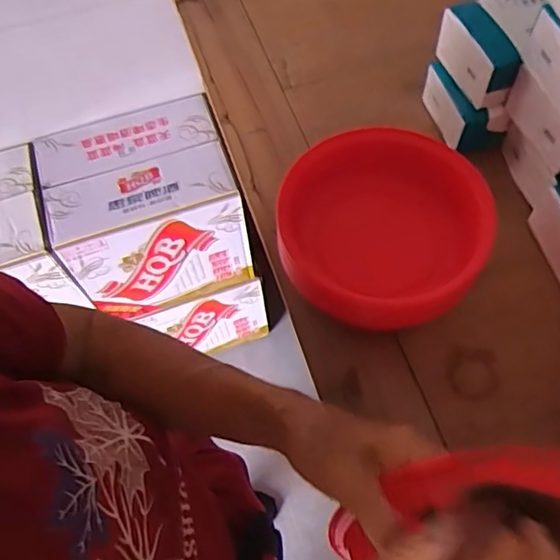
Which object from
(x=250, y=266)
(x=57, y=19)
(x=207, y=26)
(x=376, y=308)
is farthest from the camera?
(x=250, y=266)

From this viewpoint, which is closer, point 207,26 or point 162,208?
point 207,26

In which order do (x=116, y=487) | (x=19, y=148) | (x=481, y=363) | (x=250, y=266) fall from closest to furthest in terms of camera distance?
(x=116, y=487) < (x=481, y=363) < (x=19, y=148) < (x=250, y=266)

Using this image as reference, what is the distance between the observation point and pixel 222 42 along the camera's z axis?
67.0cm

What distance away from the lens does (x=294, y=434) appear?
1.083 ft

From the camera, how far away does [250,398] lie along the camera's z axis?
0.35m

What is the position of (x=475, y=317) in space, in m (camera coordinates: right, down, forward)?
(0.174, 0.033, 0.508)

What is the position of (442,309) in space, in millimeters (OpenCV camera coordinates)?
(123, 22, 433)

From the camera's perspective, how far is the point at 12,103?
2.963 feet

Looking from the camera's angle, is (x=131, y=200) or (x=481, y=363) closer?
(x=481, y=363)

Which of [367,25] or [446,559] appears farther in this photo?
[367,25]

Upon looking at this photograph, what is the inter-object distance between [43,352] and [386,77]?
1.615ft

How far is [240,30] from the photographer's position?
67.9 cm

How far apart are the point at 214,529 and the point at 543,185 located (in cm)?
40.4

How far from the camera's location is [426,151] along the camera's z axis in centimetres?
48.6

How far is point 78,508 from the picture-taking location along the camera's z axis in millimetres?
283

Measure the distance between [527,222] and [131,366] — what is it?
39.0 cm

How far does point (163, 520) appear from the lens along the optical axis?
33.8 centimetres

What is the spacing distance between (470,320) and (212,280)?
0.68 meters

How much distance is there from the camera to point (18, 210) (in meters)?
0.90

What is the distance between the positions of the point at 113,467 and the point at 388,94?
50.4cm

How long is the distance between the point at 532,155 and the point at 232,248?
597 mm

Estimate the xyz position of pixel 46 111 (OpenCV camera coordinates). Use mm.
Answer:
(-382, -276, 936)
